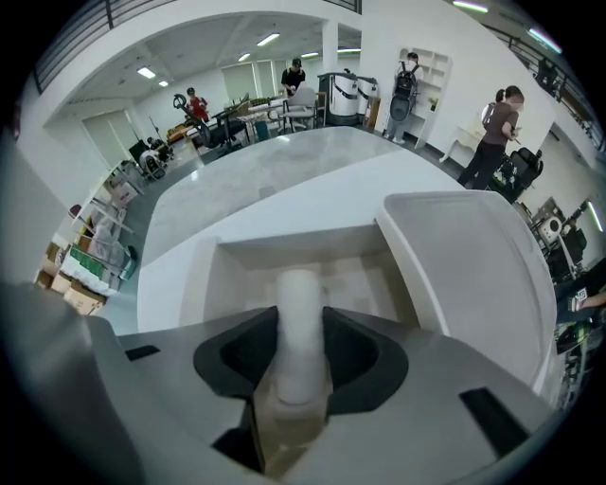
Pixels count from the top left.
Prompt: Find the depth of pixel (252, 134). (in m) Tell me briefly.
Response: Around 2.17 metres.

Prompt: How far are pixel (329, 108) and pixel (333, 116) from each other, in m? Tell me briefly.
Response: They're about 0.16 metres apart.

Prompt: Range to pixel (229, 128), in m? Tell me briefly.
Response: It's roughly 1.27 metres from the lens.

